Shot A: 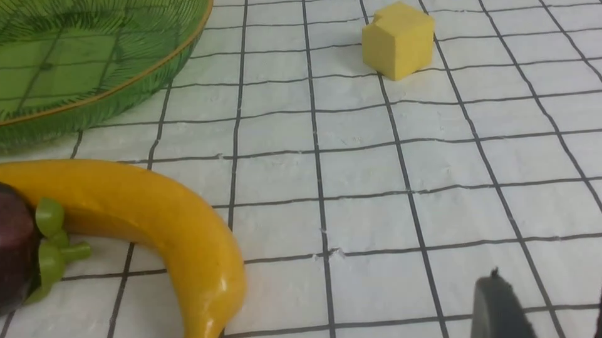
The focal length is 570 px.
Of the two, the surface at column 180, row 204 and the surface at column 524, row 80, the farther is the surface at column 524, row 80.
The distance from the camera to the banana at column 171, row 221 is 253 millimetres.
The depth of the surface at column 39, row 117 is 319 millimetres.
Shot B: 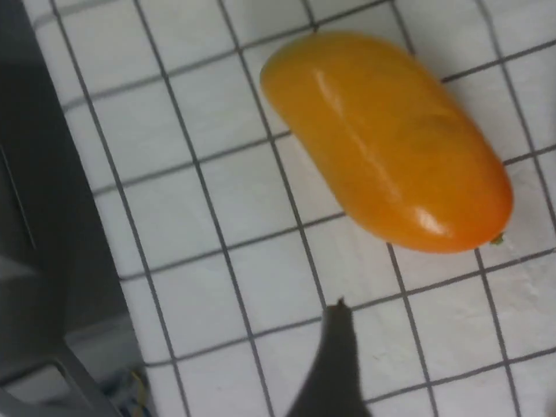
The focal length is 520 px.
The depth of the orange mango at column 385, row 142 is 224 millimetres.
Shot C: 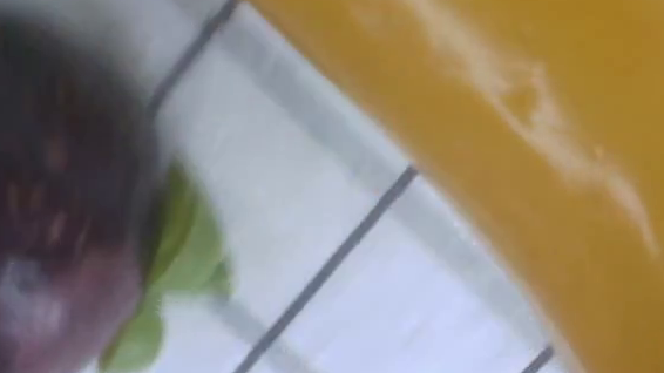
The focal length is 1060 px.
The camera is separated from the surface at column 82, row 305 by 175 millimetres.
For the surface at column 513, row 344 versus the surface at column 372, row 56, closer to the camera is the surface at column 372, row 56.
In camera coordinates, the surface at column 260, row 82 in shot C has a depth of 217 millimetres.
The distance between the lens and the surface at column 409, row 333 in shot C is 226 millimetres.
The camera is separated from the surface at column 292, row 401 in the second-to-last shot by 272 millimetres.
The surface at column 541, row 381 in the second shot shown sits 270 millimetres from the camera.
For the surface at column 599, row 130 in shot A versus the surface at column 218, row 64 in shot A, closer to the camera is the surface at column 599, row 130 in shot A.
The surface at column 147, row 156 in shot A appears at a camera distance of 345 millimetres.
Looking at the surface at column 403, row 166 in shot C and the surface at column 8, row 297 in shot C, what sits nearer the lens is the surface at column 8, row 297 in shot C.
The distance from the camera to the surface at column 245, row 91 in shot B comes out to 268 millimetres.
